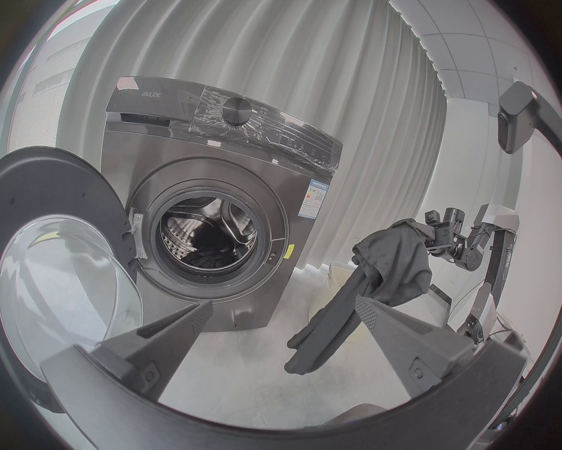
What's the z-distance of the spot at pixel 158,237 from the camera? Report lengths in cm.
Depth: 34.5 centimetres.

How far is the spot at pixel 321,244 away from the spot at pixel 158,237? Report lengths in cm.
My estimate is 108.1 centimetres.

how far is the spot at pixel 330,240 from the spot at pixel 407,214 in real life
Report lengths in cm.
Looks like 124.3 centimetres.

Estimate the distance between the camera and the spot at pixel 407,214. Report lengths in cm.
Roughly 153.0 centimetres.

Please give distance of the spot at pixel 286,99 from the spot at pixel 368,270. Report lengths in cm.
Around 84.1 centimetres.

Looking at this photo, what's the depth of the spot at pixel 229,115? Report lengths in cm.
It's about 24.5 centimetres away.

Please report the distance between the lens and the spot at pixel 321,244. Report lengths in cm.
Its depth is about 119.2 centimetres.

